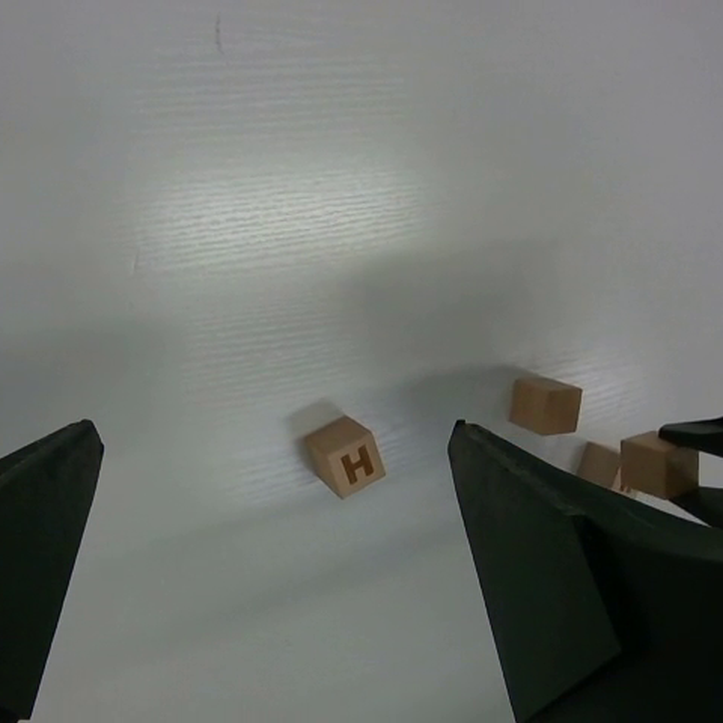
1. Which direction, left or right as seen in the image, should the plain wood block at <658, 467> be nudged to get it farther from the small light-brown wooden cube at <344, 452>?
right
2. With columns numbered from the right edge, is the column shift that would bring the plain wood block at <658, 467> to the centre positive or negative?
positive
